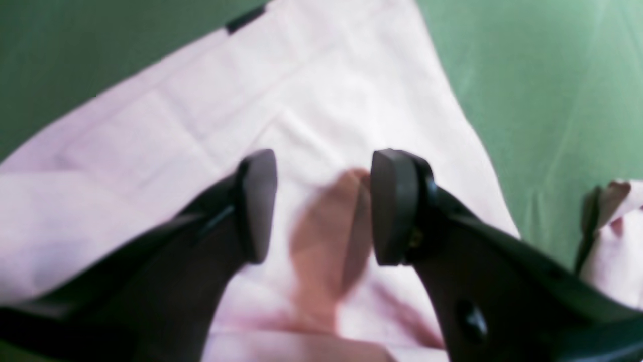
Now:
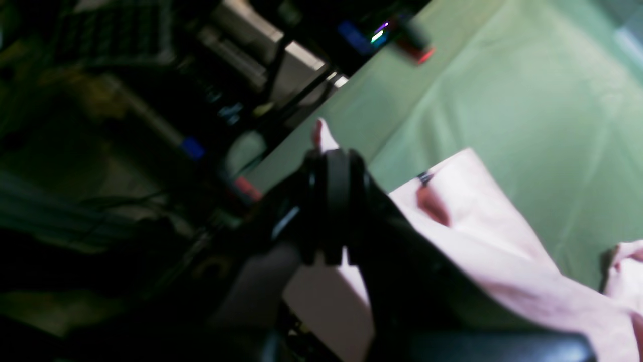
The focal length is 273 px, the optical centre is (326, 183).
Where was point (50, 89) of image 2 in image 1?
out of view
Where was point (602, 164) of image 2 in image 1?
[613, 26]
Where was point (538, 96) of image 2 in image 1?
out of view
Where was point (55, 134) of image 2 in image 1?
out of view
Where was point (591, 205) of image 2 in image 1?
[588, 105]
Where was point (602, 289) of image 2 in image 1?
[578, 260]
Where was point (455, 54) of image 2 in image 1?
out of view
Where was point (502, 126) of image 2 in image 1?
out of view
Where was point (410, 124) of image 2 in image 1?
out of view
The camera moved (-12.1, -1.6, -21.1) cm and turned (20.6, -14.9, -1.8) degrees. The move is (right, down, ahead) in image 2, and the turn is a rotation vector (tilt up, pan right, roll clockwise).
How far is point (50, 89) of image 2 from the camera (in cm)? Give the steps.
Match in image 1: out of view, so can't triangulate
Depth ≈ 124.7 cm
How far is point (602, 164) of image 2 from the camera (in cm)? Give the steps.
Match in image 1: (613, 26)
Lens distortion: too large to triangulate
Depth ≈ 37.6 cm
